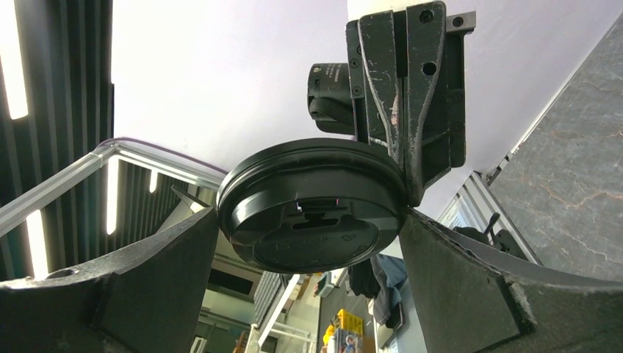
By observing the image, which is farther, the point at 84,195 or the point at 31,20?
the point at 84,195

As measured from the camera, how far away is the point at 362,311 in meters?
3.094

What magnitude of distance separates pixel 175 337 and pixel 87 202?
3537 mm

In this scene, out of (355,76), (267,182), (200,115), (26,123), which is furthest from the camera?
(26,123)

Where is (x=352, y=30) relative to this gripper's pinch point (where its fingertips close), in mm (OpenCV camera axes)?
(29, -113, 59)

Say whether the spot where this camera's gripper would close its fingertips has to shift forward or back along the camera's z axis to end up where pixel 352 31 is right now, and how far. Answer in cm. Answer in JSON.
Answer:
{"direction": "forward", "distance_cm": 5.9}

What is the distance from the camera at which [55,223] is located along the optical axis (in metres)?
2.671

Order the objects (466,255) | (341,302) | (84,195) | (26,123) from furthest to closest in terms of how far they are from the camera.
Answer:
(341,302) > (84,195) > (26,123) > (466,255)

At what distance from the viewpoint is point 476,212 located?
0.733 meters

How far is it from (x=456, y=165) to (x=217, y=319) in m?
5.572

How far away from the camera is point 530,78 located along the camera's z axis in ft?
2.209

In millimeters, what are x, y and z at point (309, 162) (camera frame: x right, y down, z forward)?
(0, -5, 113)

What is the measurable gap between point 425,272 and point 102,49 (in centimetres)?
293.5

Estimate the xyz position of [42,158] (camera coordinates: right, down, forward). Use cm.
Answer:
(-183.2, -13.1, 215.2)

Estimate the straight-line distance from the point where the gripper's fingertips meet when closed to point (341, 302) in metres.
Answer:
4.051

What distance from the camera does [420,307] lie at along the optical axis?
120 mm

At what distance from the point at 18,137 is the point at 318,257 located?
8.376ft

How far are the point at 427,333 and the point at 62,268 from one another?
3747 millimetres

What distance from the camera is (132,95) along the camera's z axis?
0.786 m

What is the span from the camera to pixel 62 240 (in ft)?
9.217

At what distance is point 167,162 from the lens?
33.86 inches

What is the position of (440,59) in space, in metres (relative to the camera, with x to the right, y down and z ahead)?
(0.074, -0.067, 0.178)

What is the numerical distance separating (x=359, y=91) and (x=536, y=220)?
20.65 inches

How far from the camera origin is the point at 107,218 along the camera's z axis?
3349 mm

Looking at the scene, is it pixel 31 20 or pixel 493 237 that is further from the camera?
pixel 31 20

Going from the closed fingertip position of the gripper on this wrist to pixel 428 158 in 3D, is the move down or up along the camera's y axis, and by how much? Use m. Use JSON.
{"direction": "up", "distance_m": 0.029}
